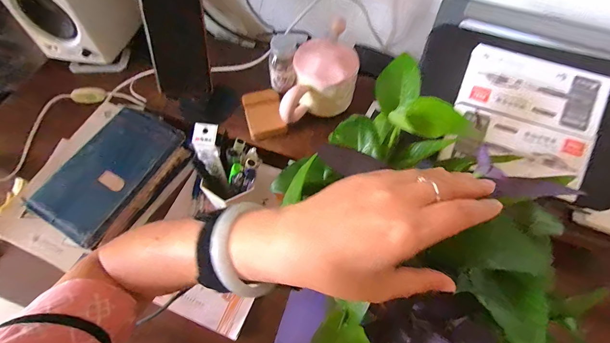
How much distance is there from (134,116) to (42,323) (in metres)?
0.359

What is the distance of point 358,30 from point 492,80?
317mm

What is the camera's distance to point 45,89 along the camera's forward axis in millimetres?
661

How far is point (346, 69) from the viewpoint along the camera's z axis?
0.431 m

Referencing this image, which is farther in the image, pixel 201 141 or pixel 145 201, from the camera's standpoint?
pixel 145 201

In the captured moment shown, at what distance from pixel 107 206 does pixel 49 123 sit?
0.288 meters

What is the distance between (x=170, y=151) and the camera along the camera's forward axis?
1.533 ft

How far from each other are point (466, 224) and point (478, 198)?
28mm

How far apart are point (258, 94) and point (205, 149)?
0.175 m

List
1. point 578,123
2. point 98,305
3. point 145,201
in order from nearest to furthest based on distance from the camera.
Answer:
point 98,305
point 578,123
point 145,201

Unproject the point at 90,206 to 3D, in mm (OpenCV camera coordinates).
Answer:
(-303, 50, 424)

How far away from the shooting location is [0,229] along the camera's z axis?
1.472ft

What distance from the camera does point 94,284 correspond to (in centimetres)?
25.9

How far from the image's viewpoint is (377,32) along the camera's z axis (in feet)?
1.806

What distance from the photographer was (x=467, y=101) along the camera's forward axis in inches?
13.95

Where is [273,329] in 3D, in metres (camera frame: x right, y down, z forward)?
(-0.043, 0.218, 0.414)

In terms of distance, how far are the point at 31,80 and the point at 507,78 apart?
2.865ft

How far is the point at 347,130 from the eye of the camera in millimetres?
312

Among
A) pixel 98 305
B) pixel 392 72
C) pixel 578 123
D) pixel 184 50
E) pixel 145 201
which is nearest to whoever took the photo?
pixel 98 305

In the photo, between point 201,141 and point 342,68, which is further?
point 342,68

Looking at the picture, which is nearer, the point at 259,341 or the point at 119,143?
the point at 259,341

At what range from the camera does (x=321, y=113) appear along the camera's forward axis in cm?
47.9

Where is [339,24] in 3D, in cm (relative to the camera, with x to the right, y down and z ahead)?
(5.1, -21.9, 44.7)
